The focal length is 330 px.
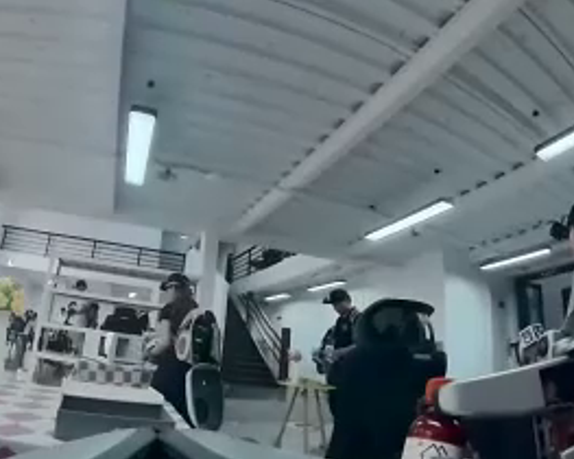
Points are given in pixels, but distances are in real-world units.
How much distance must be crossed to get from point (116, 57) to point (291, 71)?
1259mm

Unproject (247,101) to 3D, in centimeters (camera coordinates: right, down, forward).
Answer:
(-28.6, -107.3, 271.3)

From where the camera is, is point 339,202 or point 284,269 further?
point 284,269

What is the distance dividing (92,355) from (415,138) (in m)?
3.505

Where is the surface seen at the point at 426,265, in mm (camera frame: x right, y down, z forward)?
(2437, 588, 5918)

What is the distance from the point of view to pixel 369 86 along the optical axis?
8.546 ft

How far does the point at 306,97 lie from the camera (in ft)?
8.869

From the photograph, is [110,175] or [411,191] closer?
[110,175]

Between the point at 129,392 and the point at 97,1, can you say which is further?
the point at 97,1

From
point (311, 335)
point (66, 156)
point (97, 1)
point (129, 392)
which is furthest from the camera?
point (311, 335)

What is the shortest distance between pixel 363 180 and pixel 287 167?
91.8cm

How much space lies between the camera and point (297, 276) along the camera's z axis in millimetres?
5689

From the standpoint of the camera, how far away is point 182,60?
2213 mm

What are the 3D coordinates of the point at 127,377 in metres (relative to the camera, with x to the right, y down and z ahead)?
(-1.170, 1.159, 2.175)

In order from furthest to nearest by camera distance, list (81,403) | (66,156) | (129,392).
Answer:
(66,156), (129,392), (81,403)

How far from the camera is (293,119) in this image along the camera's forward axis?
2.955 metres

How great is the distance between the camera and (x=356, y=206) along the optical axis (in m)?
4.543

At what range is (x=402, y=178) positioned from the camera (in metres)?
3.938

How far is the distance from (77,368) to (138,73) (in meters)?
2.391

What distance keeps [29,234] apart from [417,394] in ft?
18.621

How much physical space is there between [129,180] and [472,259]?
591.3 cm

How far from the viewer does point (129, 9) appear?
1.727 meters

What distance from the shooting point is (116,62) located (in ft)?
6.167
